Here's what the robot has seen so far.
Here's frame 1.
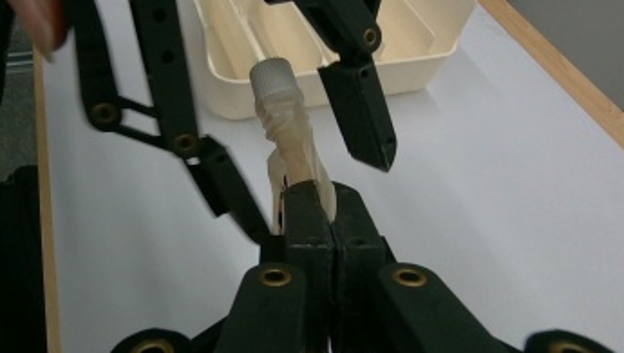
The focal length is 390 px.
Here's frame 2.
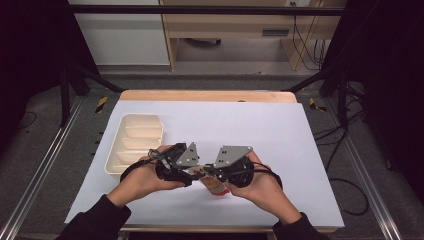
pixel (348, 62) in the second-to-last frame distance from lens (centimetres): 13.5
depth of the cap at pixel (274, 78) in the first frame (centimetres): 12.0
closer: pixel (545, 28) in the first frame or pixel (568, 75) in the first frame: pixel (568, 75) in the first frame
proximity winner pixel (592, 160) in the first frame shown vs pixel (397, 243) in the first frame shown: pixel (397, 243) in the first frame shown
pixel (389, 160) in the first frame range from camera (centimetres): 14.6
